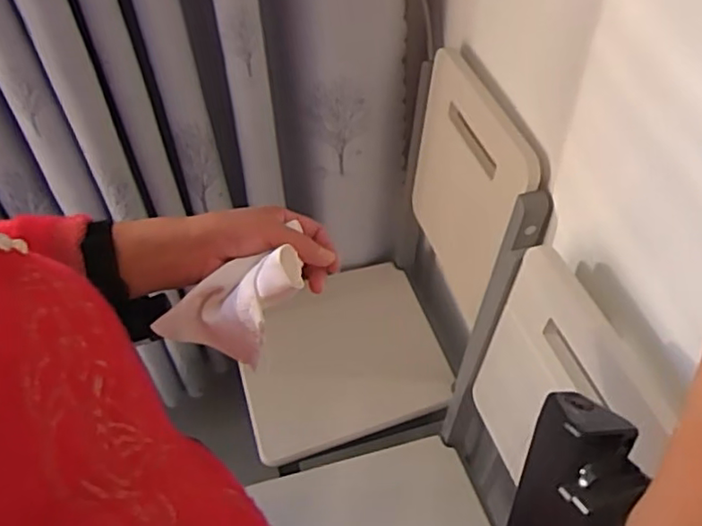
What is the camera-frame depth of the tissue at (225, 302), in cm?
47.2
